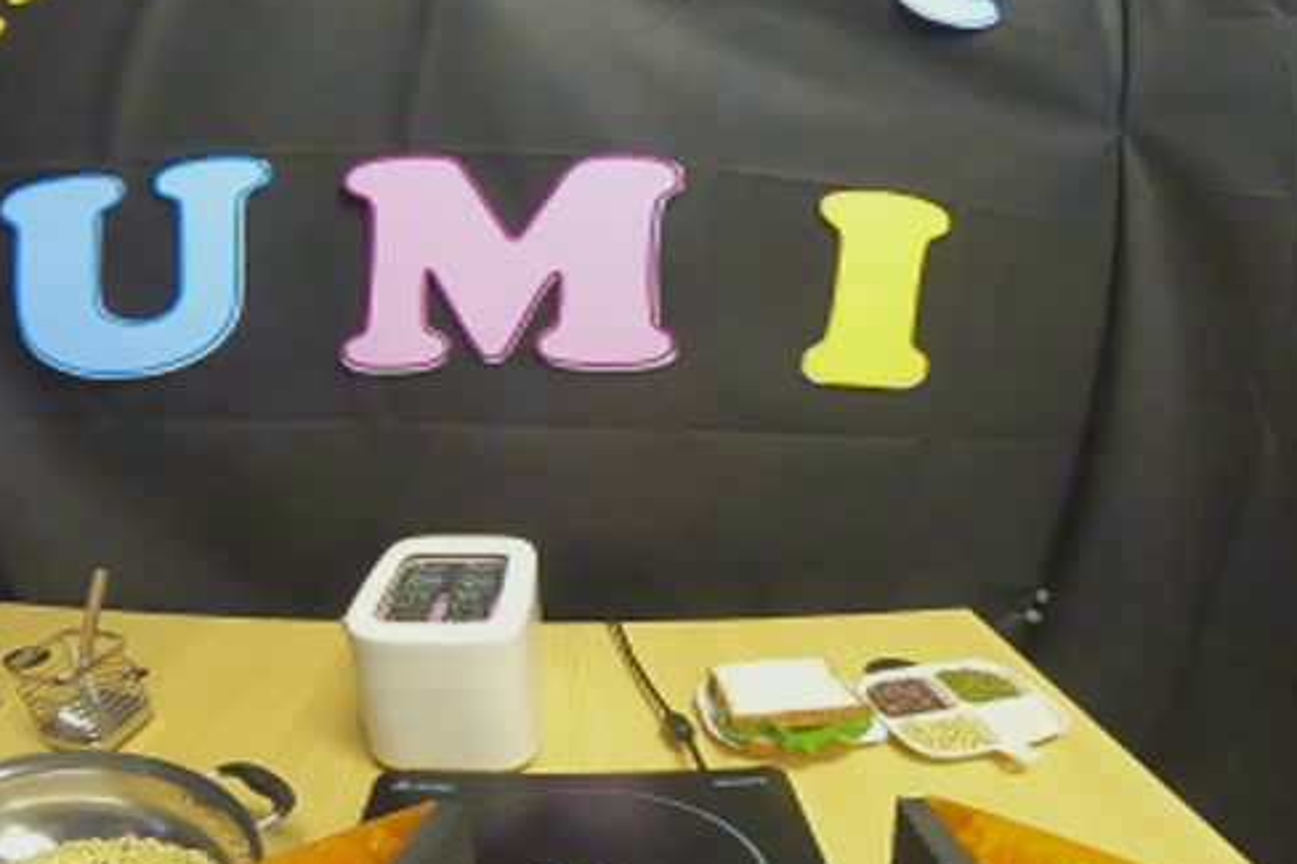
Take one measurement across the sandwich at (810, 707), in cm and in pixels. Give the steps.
Real size: about 12.1 cm
Edge pixels: (710, 707), (865, 707)
Apparent size = 865 - 710 = 155 px
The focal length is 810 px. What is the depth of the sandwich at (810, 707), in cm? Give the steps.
Distance from the camera = focal length * real size / apparent size = 810 * 12.1 / 155 = 63.2 cm
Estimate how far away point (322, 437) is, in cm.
90.5
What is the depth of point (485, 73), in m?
0.768
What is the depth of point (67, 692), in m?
0.533
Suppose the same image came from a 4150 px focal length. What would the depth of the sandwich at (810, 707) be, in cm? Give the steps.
Distance from the camera = focal length * real size / apparent size = 4150 * 12.1 / 155 = 324.0 cm
